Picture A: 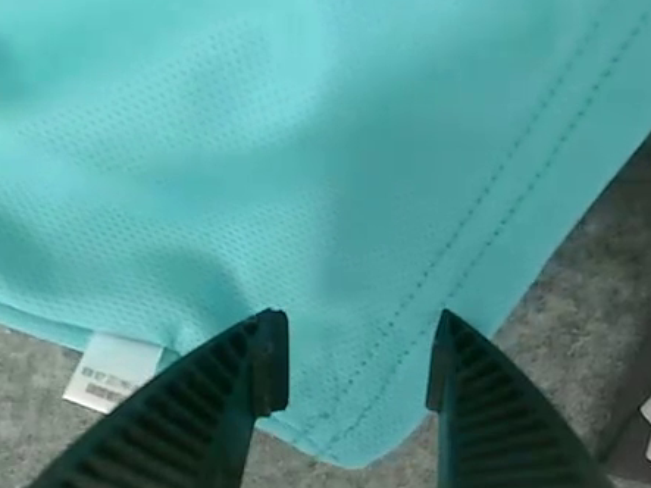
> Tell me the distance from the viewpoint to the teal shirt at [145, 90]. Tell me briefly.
119 mm or so.
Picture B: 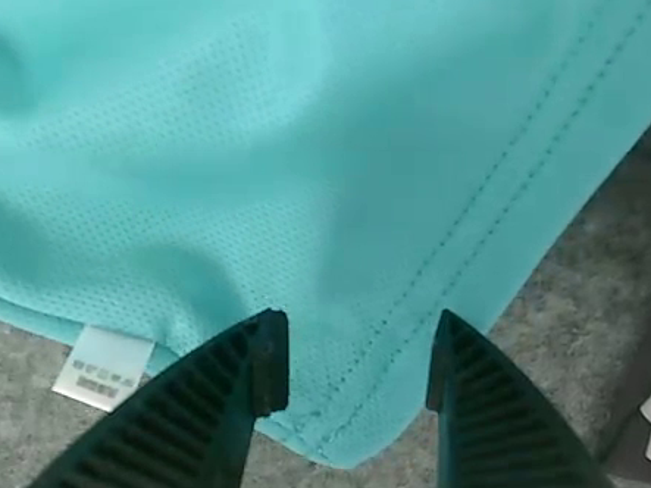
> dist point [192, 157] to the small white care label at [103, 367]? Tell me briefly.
Close to 53 mm.
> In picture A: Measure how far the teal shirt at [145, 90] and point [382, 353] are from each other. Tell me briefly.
70 mm or so.
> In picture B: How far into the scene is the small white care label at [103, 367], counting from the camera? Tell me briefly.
Maybe 147 mm.
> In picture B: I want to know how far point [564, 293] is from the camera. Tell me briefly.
151 mm.
